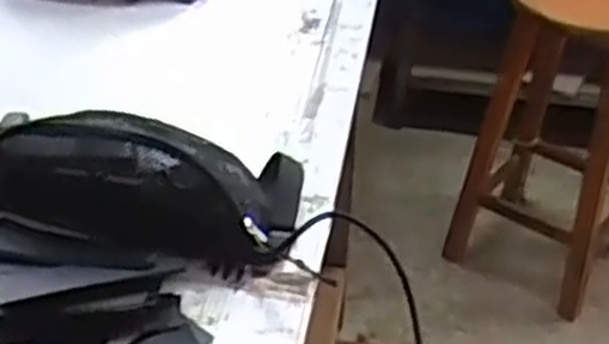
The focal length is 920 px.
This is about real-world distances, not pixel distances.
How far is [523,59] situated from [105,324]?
156.0 cm

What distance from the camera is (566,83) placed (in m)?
2.222

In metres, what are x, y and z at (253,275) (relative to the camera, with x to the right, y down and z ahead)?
(-0.044, 0.088, 0.788)

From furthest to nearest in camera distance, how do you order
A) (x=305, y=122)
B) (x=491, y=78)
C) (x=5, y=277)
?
(x=491, y=78)
(x=305, y=122)
(x=5, y=277)

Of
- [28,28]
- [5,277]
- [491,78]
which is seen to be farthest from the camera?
[491,78]

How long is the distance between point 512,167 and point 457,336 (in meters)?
0.419

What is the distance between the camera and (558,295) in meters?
1.849

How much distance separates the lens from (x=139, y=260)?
73.8 cm

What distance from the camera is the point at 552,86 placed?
7.258ft

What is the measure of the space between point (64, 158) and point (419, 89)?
1607 mm

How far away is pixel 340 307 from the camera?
1.776m

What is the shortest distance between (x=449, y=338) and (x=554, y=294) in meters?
0.236

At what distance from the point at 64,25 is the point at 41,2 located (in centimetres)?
4.0

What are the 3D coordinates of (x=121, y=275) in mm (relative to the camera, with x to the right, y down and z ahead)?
(-146, 82, 731)

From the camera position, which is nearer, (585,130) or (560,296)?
(560,296)

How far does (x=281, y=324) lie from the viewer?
74.9 cm

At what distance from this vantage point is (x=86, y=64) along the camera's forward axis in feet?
3.929

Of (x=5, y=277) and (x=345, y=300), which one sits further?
(x=345, y=300)

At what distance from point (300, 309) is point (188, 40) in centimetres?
50.9

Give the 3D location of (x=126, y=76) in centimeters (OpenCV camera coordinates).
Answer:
(-23.6, -12.7, 120.6)

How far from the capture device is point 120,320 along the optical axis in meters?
0.715

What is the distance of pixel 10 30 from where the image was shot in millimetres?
1171

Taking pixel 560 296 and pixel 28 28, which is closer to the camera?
pixel 28 28
